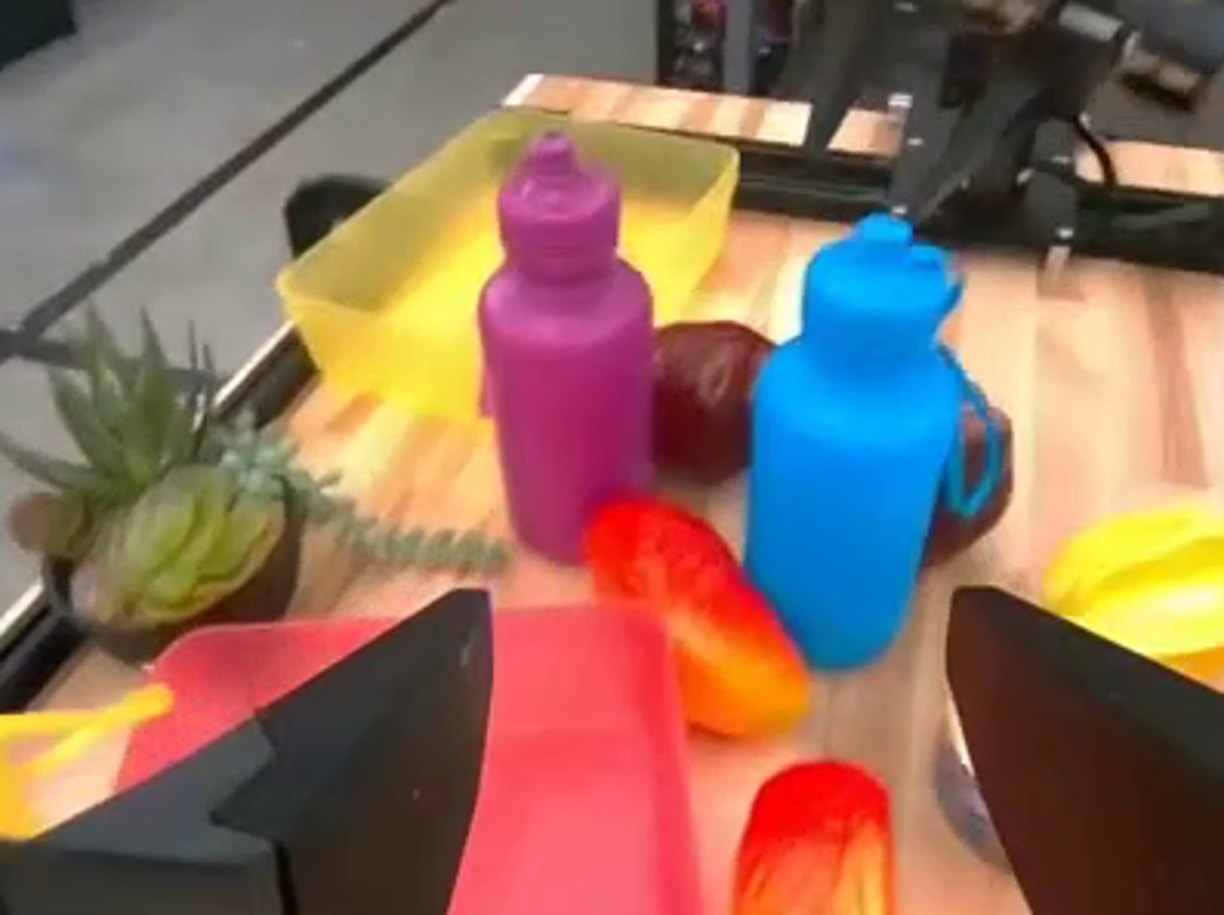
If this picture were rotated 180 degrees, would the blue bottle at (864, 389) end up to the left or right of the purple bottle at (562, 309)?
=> left
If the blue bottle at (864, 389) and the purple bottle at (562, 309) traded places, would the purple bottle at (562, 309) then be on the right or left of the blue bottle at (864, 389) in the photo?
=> right
